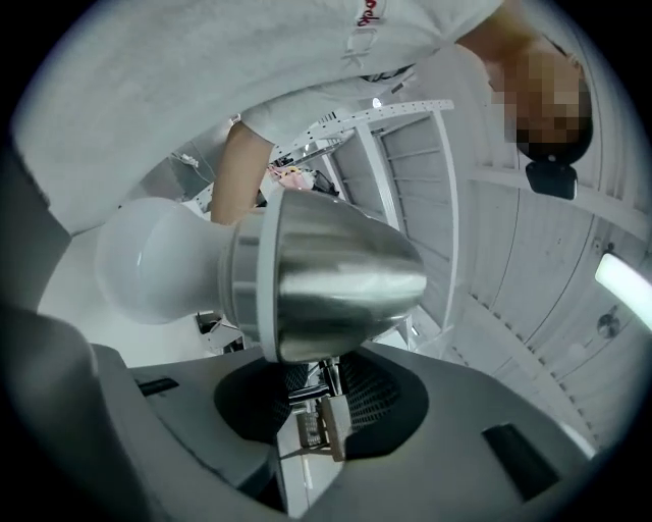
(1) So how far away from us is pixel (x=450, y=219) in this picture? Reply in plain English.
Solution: Pixel (x=450, y=219) appears at a camera distance of 0.760 metres.
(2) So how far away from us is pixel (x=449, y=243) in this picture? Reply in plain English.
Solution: Pixel (x=449, y=243) appears at a camera distance of 0.855 metres.
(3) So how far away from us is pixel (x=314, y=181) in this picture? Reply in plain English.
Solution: Pixel (x=314, y=181) appears at a camera distance of 0.704 metres.
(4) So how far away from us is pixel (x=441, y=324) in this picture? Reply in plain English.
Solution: Pixel (x=441, y=324) appears at a camera distance of 1.321 metres.
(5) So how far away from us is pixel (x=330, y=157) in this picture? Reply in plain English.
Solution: Pixel (x=330, y=157) appears at a camera distance of 0.979 metres.
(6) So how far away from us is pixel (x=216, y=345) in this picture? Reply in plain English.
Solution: Pixel (x=216, y=345) appears at a camera distance of 0.173 metres.
